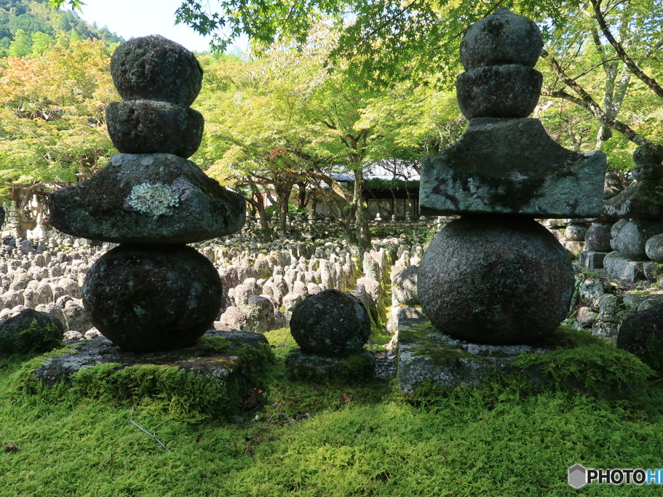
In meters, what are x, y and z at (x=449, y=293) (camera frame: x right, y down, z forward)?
(0.94, 0.36, 3.31)

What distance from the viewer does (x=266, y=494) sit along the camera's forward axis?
235 centimetres

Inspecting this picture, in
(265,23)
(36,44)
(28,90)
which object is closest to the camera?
(265,23)

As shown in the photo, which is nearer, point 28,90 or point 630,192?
point 630,192

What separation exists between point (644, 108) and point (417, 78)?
9.83 meters

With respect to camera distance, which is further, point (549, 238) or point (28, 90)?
point (28, 90)

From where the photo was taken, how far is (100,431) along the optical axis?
2.82m

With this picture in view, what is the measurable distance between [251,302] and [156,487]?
409 centimetres

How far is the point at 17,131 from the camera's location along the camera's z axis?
1946 centimetres

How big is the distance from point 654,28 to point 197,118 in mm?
9982

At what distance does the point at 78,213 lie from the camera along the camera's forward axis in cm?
318

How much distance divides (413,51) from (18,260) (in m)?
13.6

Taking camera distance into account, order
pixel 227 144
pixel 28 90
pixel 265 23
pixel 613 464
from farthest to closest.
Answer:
pixel 28 90
pixel 227 144
pixel 265 23
pixel 613 464

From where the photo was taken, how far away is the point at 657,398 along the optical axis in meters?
3.10

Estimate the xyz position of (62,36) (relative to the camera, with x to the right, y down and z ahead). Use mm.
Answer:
(-18401, -14512, 27858)

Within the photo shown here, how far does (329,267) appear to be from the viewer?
10.6 m

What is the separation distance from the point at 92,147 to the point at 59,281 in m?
12.5

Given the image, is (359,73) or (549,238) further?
(359,73)

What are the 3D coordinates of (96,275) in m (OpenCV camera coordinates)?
(-1.97, 0.23, 3.42)

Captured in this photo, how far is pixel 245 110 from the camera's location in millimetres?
15600

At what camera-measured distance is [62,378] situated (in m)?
3.31

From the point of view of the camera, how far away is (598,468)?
2386mm

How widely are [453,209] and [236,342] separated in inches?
95.9
